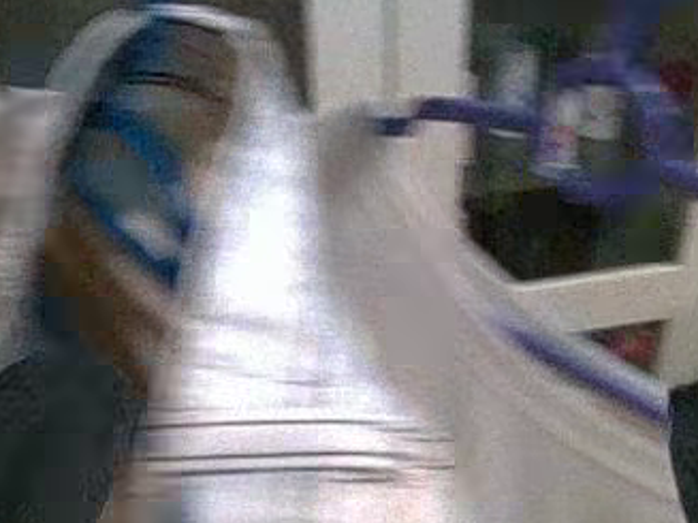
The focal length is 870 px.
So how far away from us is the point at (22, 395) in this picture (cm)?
8.3 centimetres.

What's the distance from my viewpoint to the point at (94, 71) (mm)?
202 millimetres.

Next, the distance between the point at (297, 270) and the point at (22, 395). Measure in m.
0.101 metres.

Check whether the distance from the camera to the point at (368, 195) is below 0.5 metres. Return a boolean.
True

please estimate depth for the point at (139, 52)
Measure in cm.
20.4 centimetres.

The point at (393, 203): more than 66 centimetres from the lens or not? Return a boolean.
False

